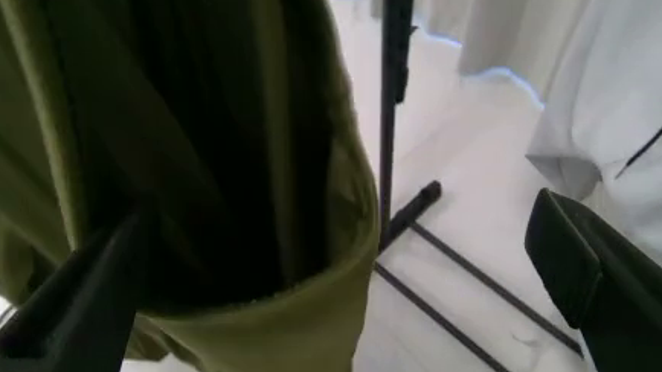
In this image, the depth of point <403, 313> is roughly 110.7 centimeters.
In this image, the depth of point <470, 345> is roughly 105.2 centimeters.
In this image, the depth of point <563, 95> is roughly 70.6 centimeters.
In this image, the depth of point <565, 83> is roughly 70.1 centimeters.
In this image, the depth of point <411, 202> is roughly 123.9 centimeters.
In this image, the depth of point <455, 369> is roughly 102.7 centimeters.
